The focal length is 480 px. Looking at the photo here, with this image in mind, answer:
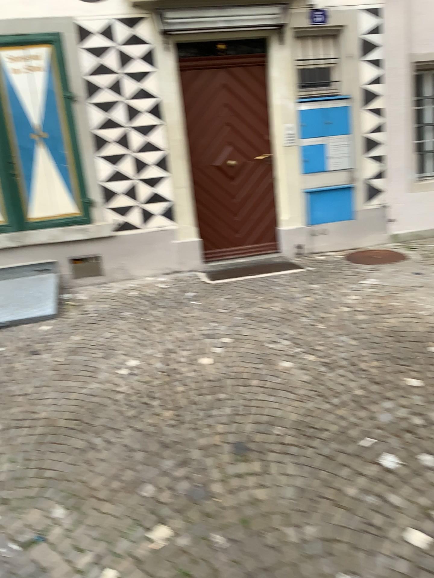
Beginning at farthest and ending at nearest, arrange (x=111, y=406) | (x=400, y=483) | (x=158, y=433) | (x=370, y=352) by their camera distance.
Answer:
(x=370, y=352) > (x=111, y=406) > (x=158, y=433) > (x=400, y=483)

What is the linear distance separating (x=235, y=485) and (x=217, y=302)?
7.89ft

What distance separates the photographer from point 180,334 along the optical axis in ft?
12.6

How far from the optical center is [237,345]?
3.52 meters

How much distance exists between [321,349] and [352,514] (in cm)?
146

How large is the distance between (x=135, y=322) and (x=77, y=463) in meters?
1.87

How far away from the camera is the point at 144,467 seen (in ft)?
7.73

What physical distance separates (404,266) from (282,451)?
319 centimetres

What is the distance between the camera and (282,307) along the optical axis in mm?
4156

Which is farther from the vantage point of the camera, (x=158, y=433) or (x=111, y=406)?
(x=111, y=406)

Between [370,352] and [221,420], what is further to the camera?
[370,352]

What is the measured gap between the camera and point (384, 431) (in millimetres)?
2406

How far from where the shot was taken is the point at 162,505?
6.88 feet

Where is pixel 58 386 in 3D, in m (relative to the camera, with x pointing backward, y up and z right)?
(-3.27, -0.67, -1.08)

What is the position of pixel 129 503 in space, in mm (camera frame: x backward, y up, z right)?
(-2135, -955, -393)

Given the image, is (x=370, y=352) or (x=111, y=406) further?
(x=370, y=352)

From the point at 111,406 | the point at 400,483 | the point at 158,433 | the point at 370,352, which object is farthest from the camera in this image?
the point at 370,352

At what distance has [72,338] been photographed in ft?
13.3

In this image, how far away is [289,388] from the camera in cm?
288

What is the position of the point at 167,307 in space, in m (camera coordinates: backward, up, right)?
(-4.51, -0.18, -0.47)

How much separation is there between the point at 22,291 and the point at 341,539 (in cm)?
401

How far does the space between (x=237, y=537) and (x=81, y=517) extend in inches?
27.5

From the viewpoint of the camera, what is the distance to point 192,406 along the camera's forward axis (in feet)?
9.25
